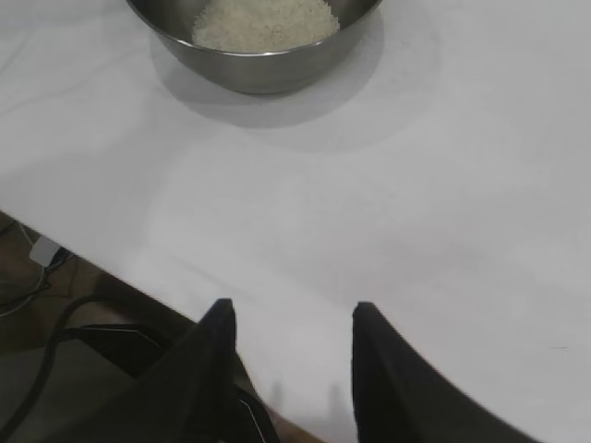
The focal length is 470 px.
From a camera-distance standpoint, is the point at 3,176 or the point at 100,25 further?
the point at 100,25

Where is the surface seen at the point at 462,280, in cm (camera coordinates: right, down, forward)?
(9.6, 4.0, 27.9)

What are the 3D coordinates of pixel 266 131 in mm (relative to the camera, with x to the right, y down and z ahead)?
(-22, -54, 322)

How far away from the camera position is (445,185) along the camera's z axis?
0.305 meters

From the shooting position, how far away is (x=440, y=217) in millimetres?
296

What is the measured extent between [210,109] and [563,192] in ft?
0.782

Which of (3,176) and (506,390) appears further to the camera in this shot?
(3,176)

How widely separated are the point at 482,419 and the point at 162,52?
34.0 centimetres

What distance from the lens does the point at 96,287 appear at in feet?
2.534

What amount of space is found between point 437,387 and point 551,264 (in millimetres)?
236

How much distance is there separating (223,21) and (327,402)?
10.67 inches

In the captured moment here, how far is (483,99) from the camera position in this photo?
333 mm

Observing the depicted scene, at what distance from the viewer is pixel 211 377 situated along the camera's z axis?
0.091m

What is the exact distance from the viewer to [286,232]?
0.292m

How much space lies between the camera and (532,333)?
0.873 feet

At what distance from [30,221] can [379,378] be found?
27.3cm

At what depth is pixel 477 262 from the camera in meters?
0.283

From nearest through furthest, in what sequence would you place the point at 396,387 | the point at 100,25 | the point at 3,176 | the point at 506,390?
the point at 396,387, the point at 506,390, the point at 3,176, the point at 100,25

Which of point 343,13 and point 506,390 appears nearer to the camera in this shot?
point 506,390

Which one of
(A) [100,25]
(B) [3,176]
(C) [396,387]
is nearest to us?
(C) [396,387]

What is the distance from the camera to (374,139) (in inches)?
12.58

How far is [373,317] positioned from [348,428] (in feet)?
0.531

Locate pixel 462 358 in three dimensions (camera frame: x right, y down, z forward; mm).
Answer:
(89, 80, 260)
